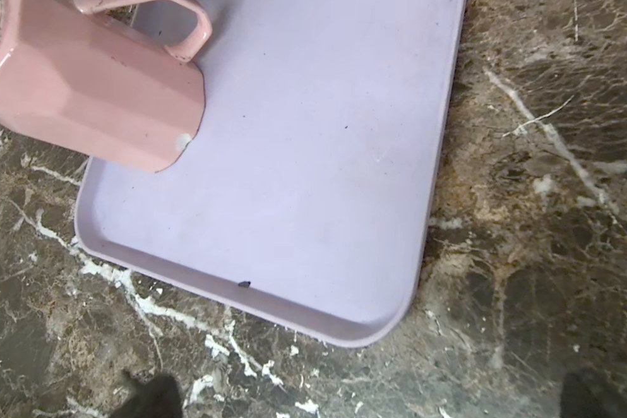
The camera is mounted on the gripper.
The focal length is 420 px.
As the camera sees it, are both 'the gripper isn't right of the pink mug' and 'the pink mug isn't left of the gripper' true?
no
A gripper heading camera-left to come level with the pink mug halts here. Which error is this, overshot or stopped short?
stopped short
